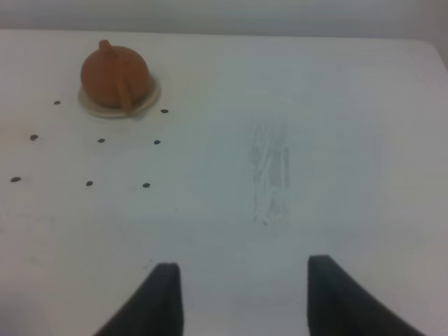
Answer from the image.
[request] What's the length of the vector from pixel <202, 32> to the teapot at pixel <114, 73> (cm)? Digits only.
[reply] 26.3
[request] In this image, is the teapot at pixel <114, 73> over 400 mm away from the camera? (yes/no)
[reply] Yes.
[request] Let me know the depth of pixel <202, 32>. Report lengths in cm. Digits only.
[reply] 74.7
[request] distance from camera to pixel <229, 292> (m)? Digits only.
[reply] 0.378
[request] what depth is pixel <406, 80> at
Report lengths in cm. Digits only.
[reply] 59.3
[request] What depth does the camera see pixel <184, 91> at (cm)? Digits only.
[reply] 58.5
